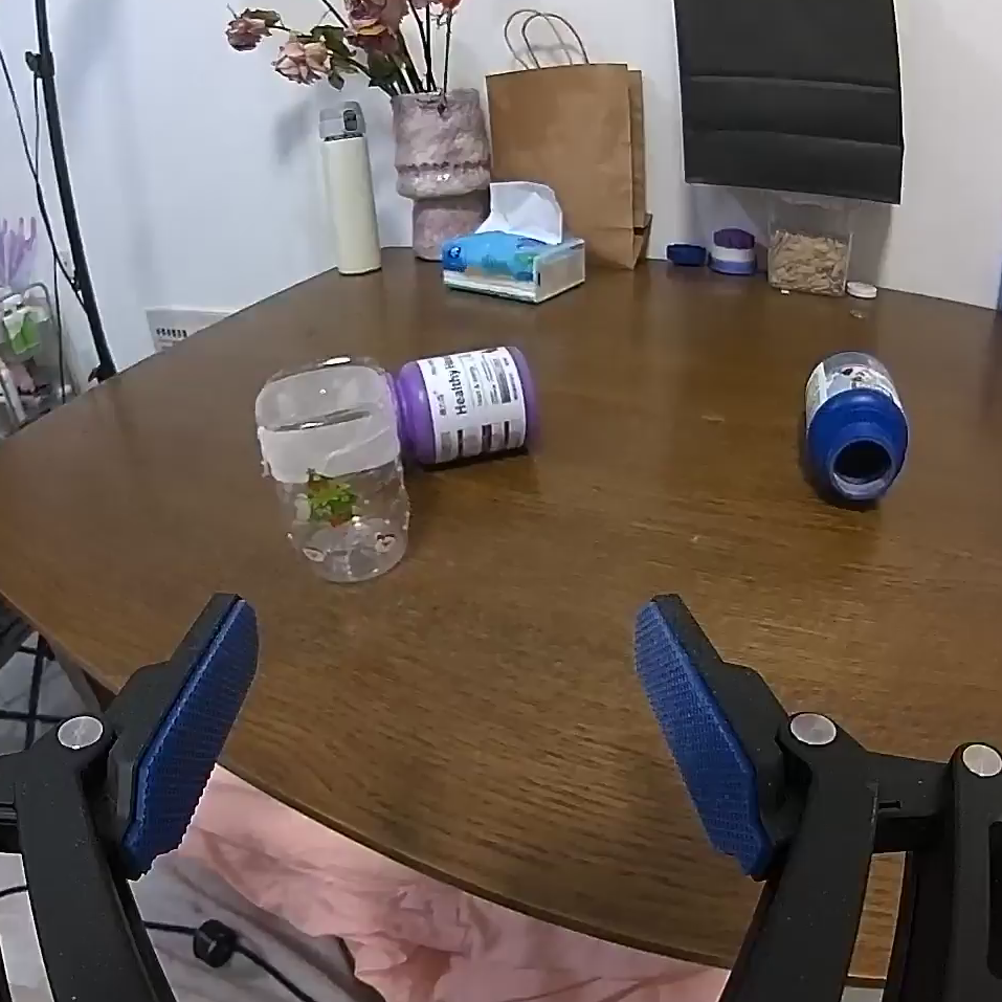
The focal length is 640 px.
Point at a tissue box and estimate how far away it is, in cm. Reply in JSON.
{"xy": [494, 264], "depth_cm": 67.1}
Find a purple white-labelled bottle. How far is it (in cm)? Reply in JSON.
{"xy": [465, 405], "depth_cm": 36.4}
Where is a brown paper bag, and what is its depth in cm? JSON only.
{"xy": [563, 121], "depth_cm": 74.4}
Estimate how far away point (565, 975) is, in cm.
20.8
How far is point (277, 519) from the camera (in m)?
0.359
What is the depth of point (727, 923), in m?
0.140
